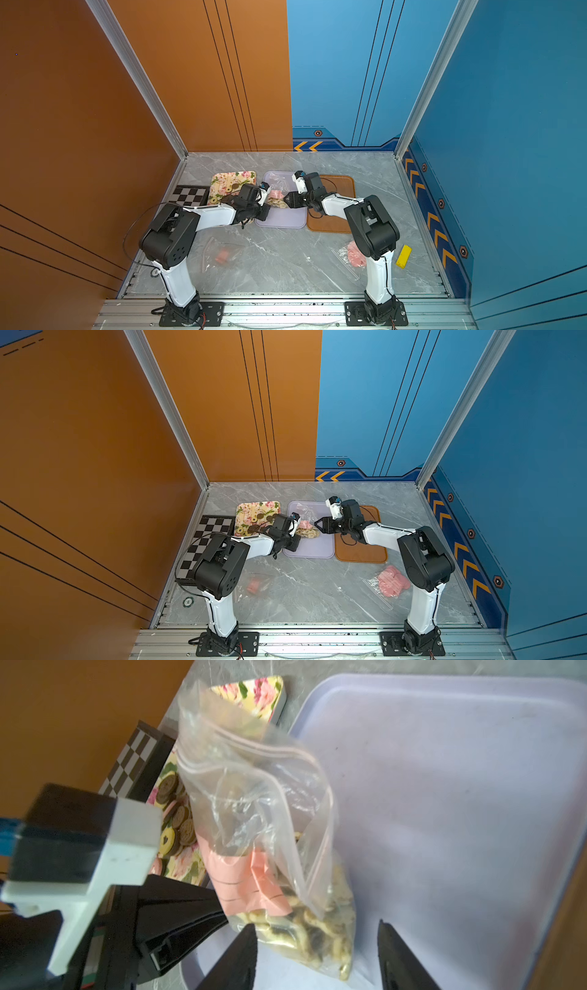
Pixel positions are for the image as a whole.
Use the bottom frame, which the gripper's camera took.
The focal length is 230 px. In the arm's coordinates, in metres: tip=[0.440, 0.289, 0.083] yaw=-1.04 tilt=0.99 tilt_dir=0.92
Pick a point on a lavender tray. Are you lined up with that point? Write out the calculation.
Lavender tray: at (456, 784)
Spot straight below the gripper: (370, 929)
Offset right in the picture: about 0.066 m
Offset up in the picture: about 0.082 m
Picture right, in the arm's axes = (cos(yaw), sin(yaw)) = (cos(-1.04), sin(-1.04)) = (0.506, -0.862)
Picture up, in the arm's axes = (-sin(yaw), cos(yaw)) = (0.862, 0.506)
Move = offset right * picture right + offset up * picture up = 0.066 * (0.506, -0.862) + 0.082 * (0.862, 0.506) = (0.104, -0.015) m
Target = tip + move = (0.440, 0.289) + (0.104, -0.015) = (0.544, 0.274) m
Length of the move = sqrt(0.104^2 + (-0.015)^2) = 0.105 m
Lined up (within 0.02 m)? 0.105 >= 0.02, so no
